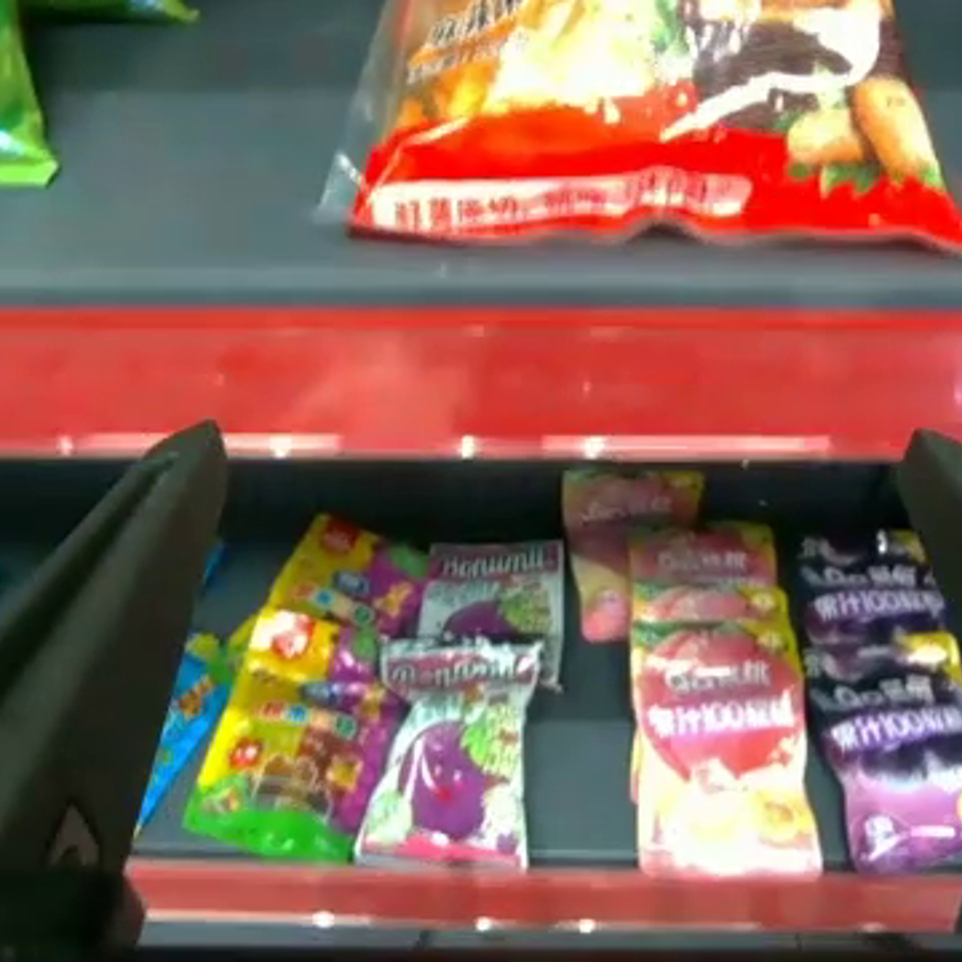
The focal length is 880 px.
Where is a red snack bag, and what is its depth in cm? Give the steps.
Location: (666, 121)
Edges: (364, 114), (925, 125)
Span in pixels = sqrt((925 - 364)**2 + (125 - 114)**2) = 561 px
Actual span ~ 15.9 cm
Depth = focal length * actual span / span in pixels = 880 * 15.9 / 561 = 24.9 cm
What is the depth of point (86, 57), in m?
0.359
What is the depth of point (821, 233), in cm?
24.2
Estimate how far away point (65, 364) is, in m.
0.240
